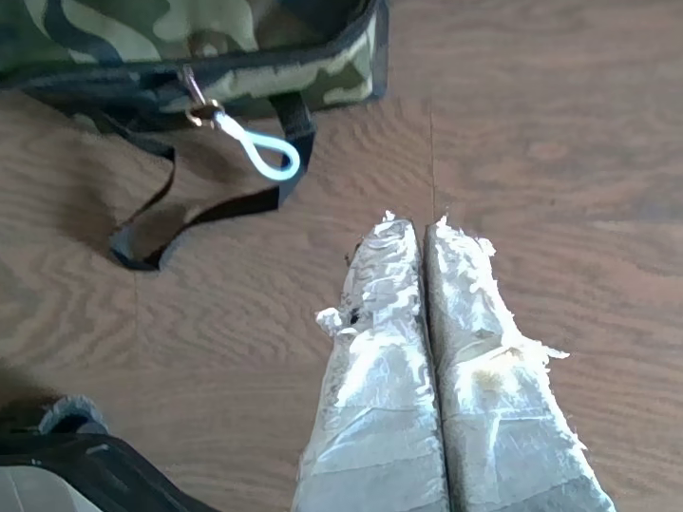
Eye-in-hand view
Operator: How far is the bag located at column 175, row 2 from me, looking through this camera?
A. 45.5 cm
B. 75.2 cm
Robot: A
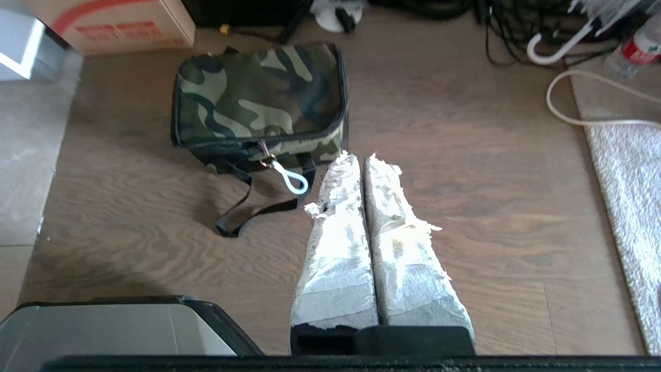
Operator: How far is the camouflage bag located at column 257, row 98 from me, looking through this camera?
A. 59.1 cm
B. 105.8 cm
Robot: A
